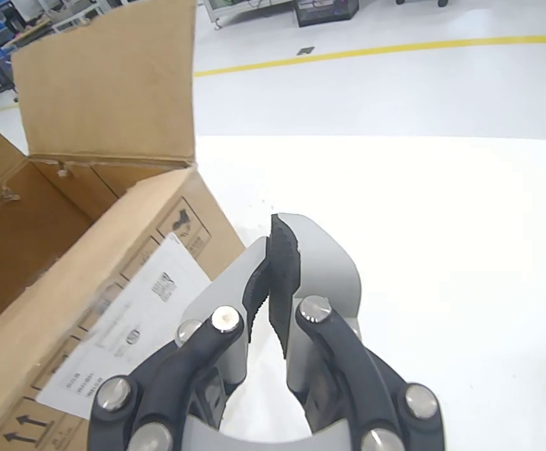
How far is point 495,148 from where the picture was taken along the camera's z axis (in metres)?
0.36

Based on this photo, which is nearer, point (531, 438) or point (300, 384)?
point (300, 384)

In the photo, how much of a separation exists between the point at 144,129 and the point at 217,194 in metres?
0.20

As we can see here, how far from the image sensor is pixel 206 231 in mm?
251

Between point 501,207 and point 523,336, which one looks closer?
point 523,336

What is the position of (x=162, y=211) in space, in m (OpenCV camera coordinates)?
(-0.078, -0.009, 0.213)

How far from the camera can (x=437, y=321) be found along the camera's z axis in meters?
0.26

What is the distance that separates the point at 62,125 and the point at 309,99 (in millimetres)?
1653

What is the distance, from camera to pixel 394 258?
0.31 m

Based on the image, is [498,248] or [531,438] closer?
[531,438]

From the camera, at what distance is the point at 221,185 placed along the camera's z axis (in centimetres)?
48.4

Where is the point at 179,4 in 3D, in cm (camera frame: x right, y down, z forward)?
(-7.1, -16.6, 23.3)

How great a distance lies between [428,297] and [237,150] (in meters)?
0.38

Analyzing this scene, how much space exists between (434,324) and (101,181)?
1.189 ft

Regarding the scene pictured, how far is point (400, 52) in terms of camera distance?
1859mm

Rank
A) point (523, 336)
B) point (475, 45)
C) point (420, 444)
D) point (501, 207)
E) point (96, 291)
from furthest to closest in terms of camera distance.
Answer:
point (475, 45) → point (501, 207) → point (523, 336) → point (96, 291) → point (420, 444)

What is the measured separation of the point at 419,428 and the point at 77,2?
5.92 meters

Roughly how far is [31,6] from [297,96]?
494.5 cm

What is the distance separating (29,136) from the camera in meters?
0.39

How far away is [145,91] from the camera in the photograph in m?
0.27

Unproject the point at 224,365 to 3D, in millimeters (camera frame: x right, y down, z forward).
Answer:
(-14, 38, 81)

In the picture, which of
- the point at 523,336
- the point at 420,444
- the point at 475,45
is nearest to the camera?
the point at 420,444

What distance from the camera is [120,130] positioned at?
29.3 centimetres
